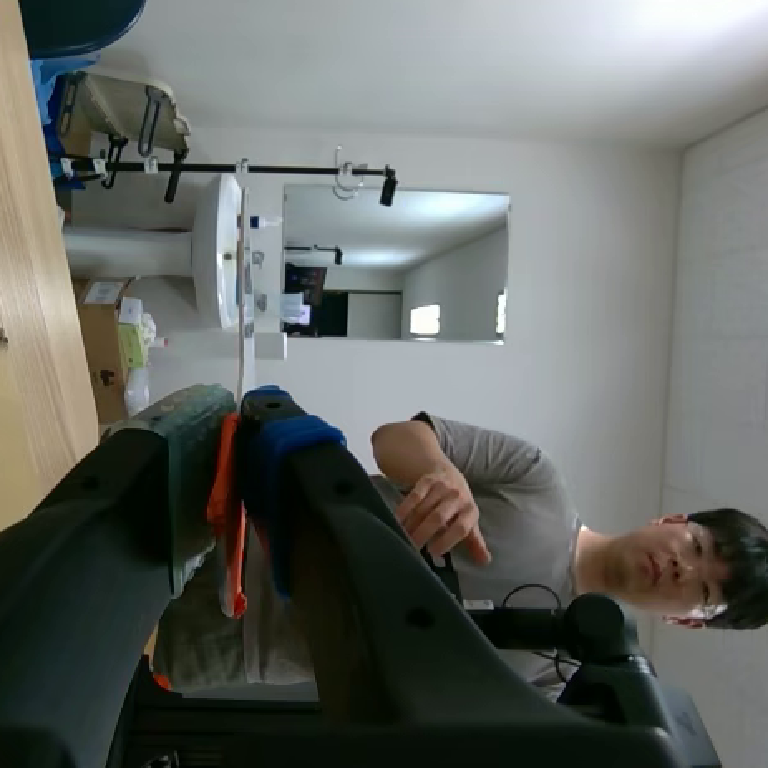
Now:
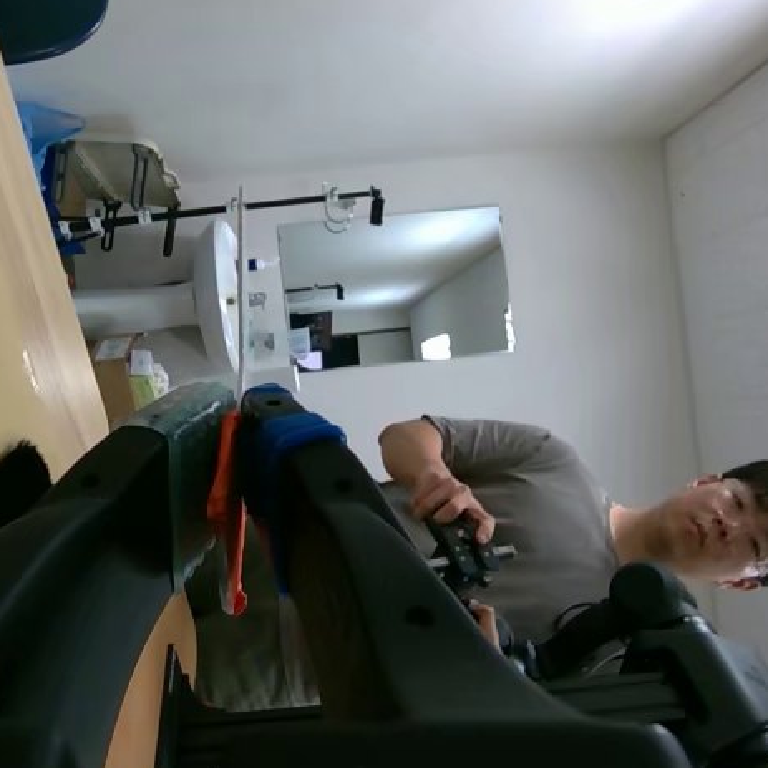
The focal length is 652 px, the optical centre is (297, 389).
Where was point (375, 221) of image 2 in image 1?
[385, 202]
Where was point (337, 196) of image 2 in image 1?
[350, 171]
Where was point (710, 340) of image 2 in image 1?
[695, 360]
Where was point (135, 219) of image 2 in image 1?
[140, 166]
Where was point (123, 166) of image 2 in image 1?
[134, 105]
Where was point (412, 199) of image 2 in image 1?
[423, 175]
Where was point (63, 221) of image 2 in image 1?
[66, 158]
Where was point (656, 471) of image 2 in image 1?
[620, 478]
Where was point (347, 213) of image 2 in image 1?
[357, 181]
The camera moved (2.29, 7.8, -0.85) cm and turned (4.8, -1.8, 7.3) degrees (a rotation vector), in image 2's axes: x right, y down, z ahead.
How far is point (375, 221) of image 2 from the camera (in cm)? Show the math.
In image 1: (385, 202)
Lens distortion: small
With the camera's turn undone = (385, 202) rotated by (-4.8, 1.8, -7.3) degrees = (383, 248)
Shift in y = 248 - 221 = 27 px
Pixels from centre = 248 - 389 = -141 px
Depth = (focal length × move down - pixels from centre × move ahead) / shift = (652 × 7.8 - (-141) × (-0.85)) / 27 = (5085.6 - 119.85) / 27 = 4965.75 / 27 = 183.9 cm
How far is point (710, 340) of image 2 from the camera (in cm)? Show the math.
In image 1: (695, 360)
Lens distortion: small
With the camera's turn undone = (695, 360) rotated by (-4.8, 1.8, -7.3) degrees = (719, 362)
Shift in y = 362 - 340 = 22 px
Pixels from centre = 362 - 389 = -27 px
Depth = (focal length × move down - pixels from centre × move ahead) / shift = (652 × 7.8 - (-27) × (-0.85)) / 22 = (5085.6 - 22.95) / 22 = 5062.65 / 22 = 230.1 cm
